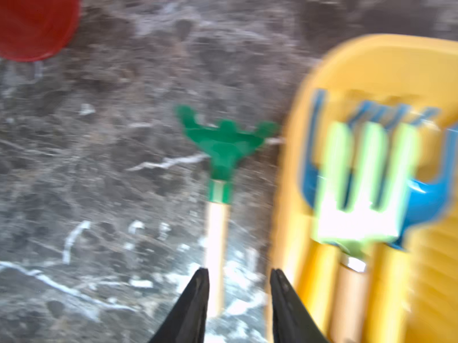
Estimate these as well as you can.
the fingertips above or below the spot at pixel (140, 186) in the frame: below
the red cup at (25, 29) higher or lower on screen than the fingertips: higher
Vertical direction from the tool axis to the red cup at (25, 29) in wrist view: up
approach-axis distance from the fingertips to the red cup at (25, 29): 4.3 inches
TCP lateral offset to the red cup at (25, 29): left: 6.3 inches
